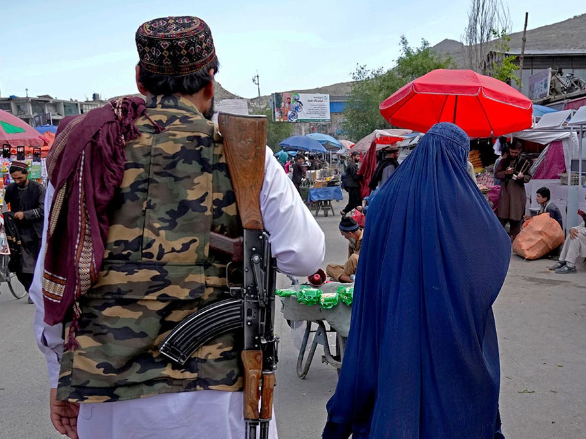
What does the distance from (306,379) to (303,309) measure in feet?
2.61

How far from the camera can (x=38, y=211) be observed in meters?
6.67

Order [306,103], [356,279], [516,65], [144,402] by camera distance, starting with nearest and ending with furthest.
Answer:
1. [144,402]
2. [356,279]
3. [516,65]
4. [306,103]

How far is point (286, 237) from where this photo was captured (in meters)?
1.69

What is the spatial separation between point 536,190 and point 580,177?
1397 millimetres

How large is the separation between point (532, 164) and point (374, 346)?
11.7 m

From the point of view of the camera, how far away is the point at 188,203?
1629 mm

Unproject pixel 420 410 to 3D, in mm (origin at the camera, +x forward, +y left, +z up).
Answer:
(2257, -505, -753)

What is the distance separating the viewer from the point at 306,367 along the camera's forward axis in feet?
14.8

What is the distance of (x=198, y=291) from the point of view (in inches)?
63.1

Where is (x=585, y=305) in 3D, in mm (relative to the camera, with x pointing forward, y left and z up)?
(6522, -3358, -986)

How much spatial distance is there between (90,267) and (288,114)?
5000 cm

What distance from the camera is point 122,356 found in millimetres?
1561

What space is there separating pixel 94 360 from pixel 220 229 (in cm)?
49

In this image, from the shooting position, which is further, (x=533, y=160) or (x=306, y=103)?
(x=306, y=103)

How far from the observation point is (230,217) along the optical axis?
1681 mm

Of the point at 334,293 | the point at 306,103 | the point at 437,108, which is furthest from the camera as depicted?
the point at 306,103

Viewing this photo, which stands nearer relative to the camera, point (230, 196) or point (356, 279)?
point (230, 196)

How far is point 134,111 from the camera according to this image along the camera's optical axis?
172 centimetres

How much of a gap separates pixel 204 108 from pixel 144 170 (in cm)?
34

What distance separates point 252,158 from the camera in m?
1.66

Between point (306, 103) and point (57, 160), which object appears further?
point (306, 103)

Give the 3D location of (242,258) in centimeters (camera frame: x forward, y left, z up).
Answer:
(170, 15, -12)
